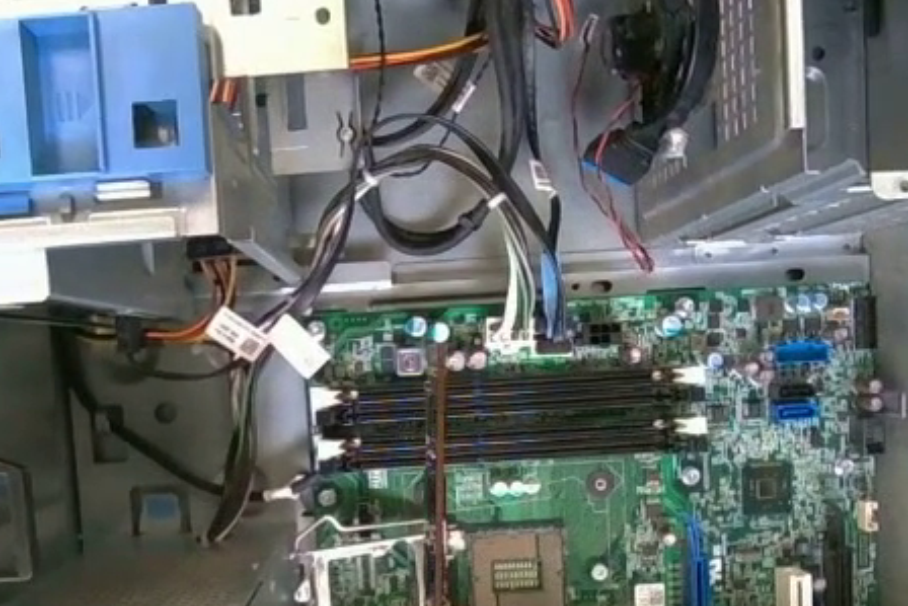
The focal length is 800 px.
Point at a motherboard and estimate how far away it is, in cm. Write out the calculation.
Position in the image: (665, 511)
Endpoints: (313, 545), (874, 545)
Apparent span = 874 - 313 = 561 px
Actual span ~ 24.4 cm
Depth = focal length * actual span / apparent span = 800 * 24.4 / 561 = 34.8 cm
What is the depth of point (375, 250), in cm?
34.9
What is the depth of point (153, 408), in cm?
35.5
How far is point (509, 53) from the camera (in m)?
0.277
